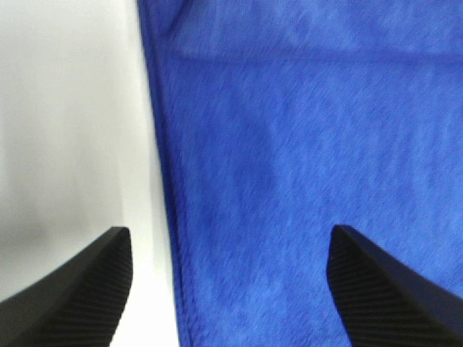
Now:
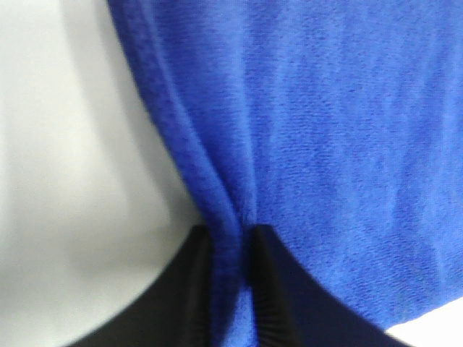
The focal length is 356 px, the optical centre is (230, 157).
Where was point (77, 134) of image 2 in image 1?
[164, 260]
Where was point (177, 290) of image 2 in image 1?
on the gripper
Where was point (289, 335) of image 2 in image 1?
on the gripper
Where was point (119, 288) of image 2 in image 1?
out of view
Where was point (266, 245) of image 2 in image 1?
on the gripper
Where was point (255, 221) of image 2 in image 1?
moved
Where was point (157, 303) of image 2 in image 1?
on the gripper
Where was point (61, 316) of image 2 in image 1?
out of view
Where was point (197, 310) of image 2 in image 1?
on the gripper
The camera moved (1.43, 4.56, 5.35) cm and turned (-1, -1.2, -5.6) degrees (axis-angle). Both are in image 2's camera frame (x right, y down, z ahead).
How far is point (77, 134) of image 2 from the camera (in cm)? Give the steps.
Match in image 1: (164, 260)
Lens distortion: small
With the camera's turn undone = (164, 260) rotated by (1, 1.2, 5.6) degrees = (163, 246)
Shift in y = 246 − 134 = 112 px
Pixels from centre = 246 − 157 = 89 px
Depth = (focal length × move down − pixels from centre × move ahead) ÷ shift = (356 × 4.56 − 89 × 5.35) ÷ 112 = (1623.36 − 476.15) ÷ 112 = 1147.21 ÷ 112 = 10.2 cm
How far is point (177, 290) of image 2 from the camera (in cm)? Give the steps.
Match in image 1: it moves with the camera, so can't triangulate
Depth by eye ≈ 7.8 cm
